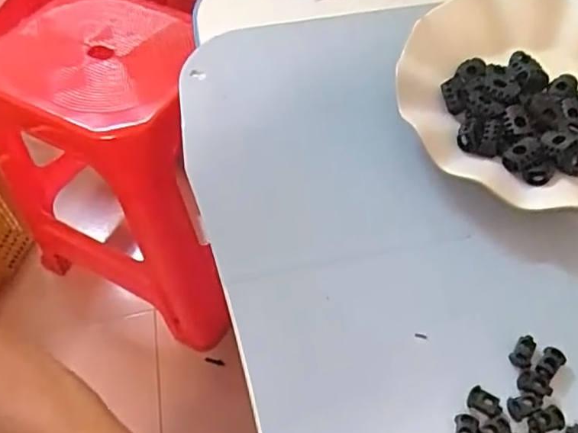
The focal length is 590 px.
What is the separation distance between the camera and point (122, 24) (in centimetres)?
90.1

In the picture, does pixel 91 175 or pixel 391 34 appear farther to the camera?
pixel 91 175

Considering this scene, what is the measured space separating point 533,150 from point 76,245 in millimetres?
899

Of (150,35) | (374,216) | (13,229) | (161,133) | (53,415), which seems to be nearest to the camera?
(53,415)

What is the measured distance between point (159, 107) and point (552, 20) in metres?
0.52

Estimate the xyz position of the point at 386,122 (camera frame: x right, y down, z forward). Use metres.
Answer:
(0.074, -0.071, 0.436)

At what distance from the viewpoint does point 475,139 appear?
0.33m

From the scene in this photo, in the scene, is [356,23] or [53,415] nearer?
[53,415]

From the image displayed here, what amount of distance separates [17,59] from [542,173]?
2.650ft

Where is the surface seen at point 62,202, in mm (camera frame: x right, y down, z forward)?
(-463, -30, 1242)

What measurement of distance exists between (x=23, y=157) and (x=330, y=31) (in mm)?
834

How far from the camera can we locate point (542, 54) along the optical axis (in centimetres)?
37.3

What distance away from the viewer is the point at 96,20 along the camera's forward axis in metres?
0.91

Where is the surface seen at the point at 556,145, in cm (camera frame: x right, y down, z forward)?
(14.6, -3.8, 30.8)

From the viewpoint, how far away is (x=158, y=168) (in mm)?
796

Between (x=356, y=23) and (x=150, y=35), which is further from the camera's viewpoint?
(x=150, y=35)

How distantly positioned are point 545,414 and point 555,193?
11.5cm

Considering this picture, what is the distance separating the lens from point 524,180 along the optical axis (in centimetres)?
31.4

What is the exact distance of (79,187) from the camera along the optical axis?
1.22 m

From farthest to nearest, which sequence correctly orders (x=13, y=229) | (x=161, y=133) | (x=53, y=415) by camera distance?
1. (x=13, y=229)
2. (x=161, y=133)
3. (x=53, y=415)

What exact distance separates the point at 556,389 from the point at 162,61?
673 mm

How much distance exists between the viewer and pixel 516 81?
0.34 m

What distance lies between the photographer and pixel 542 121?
1.059 feet
